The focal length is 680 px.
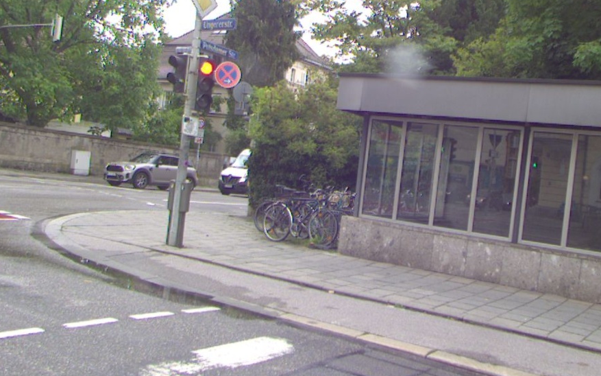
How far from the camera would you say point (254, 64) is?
47655mm

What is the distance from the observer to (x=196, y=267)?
968cm

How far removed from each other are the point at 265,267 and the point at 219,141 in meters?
43.0

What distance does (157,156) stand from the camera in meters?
31.0

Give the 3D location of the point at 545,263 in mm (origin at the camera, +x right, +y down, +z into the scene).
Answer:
(3683, 1097, 9865)

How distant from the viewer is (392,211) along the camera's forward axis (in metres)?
13.6

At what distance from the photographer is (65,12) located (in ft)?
103

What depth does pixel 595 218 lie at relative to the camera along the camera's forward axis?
520 inches

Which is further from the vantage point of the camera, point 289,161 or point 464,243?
point 289,161

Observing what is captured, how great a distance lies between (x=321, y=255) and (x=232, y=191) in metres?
22.1

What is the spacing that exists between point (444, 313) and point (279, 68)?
40739 millimetres

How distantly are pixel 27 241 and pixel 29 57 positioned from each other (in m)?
23.2

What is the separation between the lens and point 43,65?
30940 millimetres

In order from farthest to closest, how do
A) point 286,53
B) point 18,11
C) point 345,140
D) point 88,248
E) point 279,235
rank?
point 286,53 → point 18,11 → point 345,140 → point 279,235 → point 88,248

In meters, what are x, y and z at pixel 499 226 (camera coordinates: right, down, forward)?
(4.32, 0.79, 14.33)

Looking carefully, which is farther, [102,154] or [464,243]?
[102,154]

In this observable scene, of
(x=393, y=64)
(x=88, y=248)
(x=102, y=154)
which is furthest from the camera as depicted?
(x=102, y=154)

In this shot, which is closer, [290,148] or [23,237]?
[23,237]

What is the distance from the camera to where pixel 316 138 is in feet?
56.6

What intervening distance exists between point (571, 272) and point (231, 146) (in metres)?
38.3

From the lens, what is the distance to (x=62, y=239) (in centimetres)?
1099

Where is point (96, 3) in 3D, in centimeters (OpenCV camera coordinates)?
(-927, -811, 3185)

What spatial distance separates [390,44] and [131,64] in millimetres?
14978
